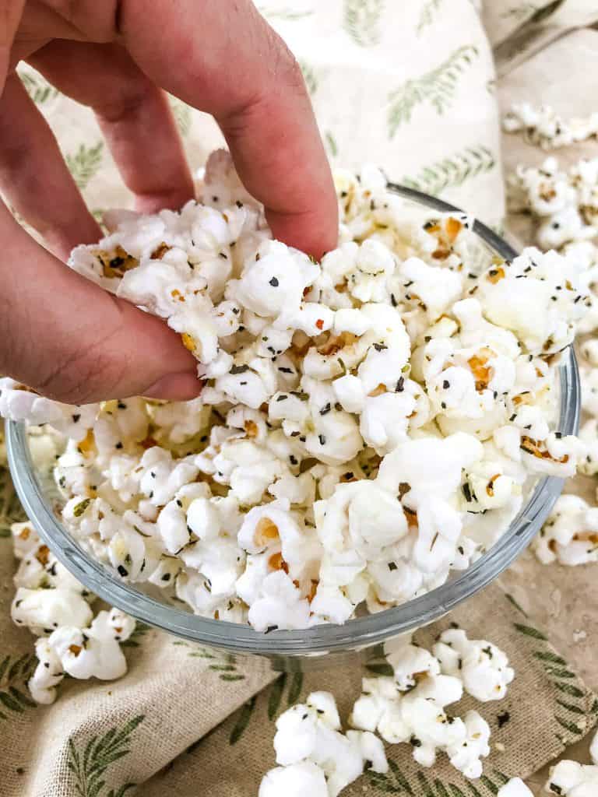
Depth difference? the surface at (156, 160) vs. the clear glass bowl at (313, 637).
6.0 cm
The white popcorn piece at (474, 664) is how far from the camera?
31.5 cm
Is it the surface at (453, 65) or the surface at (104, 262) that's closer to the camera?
The surface at (104, 262)
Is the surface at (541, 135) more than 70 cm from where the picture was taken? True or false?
False
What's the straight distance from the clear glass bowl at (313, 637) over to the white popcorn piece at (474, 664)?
5.6 cm
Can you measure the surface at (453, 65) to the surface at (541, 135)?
4.1 cm
